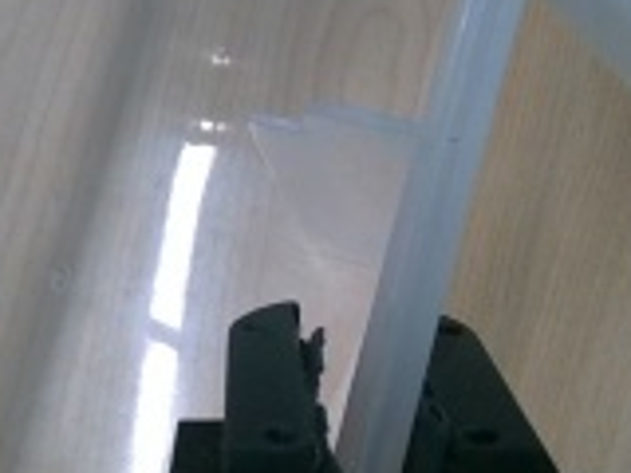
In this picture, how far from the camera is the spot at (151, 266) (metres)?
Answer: 0.182 metres
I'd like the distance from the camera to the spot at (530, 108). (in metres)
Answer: 0.183 metres
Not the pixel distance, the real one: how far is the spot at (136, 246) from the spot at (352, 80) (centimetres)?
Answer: 5.8 centimetres
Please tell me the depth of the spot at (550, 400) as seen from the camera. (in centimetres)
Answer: 17.3 centimetres
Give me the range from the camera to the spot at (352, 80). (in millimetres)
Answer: 187 millimetres
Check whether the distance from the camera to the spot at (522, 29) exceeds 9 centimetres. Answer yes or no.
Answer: yes
